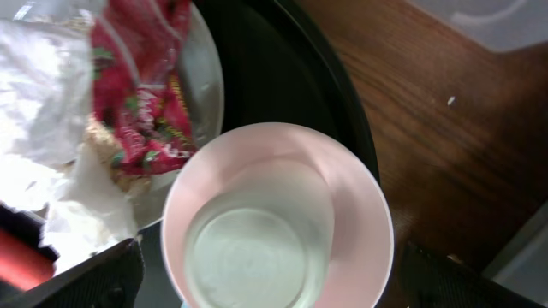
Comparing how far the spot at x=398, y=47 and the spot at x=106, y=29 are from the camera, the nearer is the spot at x=106, y=29.
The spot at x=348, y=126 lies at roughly 0.174 m from the camera.
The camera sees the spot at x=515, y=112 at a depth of 0.171 m.
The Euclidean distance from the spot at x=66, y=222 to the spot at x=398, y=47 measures 0.227 m.
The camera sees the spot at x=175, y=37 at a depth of 0.162 m.
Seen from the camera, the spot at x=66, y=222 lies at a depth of 0.159 m.
